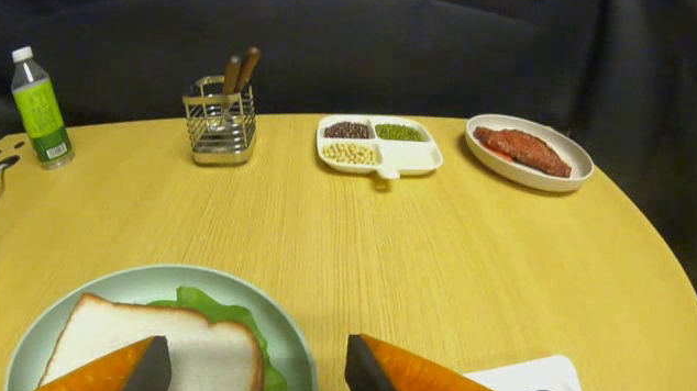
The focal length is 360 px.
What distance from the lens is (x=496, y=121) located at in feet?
1.756

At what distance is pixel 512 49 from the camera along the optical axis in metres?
0.588

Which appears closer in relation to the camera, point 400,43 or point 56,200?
point 56,200

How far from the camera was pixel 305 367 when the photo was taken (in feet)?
0.585

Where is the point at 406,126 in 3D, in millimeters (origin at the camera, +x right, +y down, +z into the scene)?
(87, -113, 512)

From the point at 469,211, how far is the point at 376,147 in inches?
5.84

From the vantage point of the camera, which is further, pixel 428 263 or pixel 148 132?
pixel 148 132

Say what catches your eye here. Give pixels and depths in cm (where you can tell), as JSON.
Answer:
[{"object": "wire utensil holder", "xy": [221, 120]}, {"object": "white tray", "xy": [538, 372], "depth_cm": 19.8}, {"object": "green bottle", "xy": [40, 108], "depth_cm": 35.2}, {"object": "leafy greens", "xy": [235, 317], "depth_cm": 20.6}, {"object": "pale green plate", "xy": [46, 335], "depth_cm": 15.9}, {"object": "bench", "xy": [428, 257], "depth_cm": 30.4}]

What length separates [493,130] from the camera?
515mm

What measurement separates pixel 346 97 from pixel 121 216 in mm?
436

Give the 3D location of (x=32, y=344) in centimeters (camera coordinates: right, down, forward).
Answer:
(-19.8, 11.5, 14.7)

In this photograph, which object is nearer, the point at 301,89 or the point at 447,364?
the point at 447,364

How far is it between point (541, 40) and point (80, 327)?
2.728 ft

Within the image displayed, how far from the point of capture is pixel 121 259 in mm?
264

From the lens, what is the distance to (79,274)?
240 millimetres

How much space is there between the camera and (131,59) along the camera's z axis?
50.2 cm

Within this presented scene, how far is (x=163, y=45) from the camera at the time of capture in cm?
49.8

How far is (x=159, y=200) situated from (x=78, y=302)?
18.3cm
